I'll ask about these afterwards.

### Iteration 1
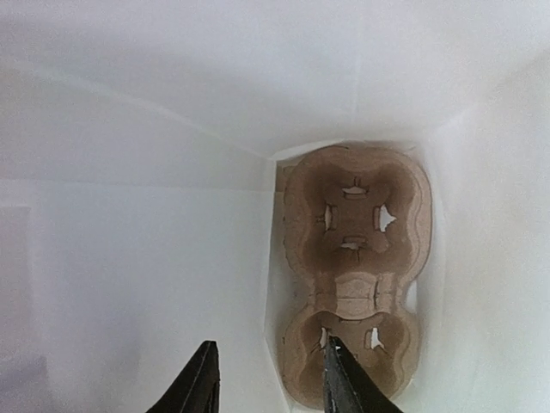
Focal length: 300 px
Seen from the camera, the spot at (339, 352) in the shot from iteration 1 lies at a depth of 3.2 inches.
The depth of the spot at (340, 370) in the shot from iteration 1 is 2.9 inches.

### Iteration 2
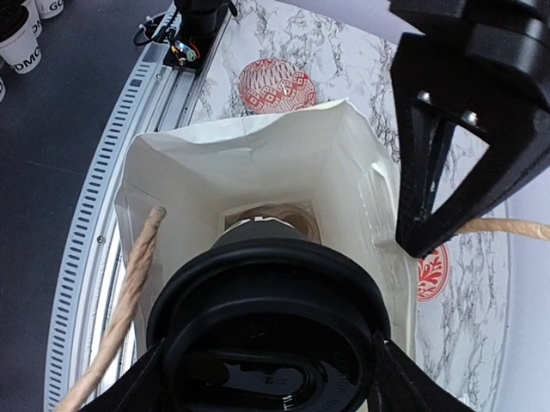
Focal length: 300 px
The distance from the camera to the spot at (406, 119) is 4.1 inches.
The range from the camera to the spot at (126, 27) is 17.9 inches.
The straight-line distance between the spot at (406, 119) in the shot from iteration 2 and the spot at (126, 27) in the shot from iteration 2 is 22.4 inches.
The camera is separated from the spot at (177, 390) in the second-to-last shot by 2.5 inches.
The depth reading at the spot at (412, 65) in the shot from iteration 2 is 3.6 inches.
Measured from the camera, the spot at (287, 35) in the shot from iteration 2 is 20.7 inches away.
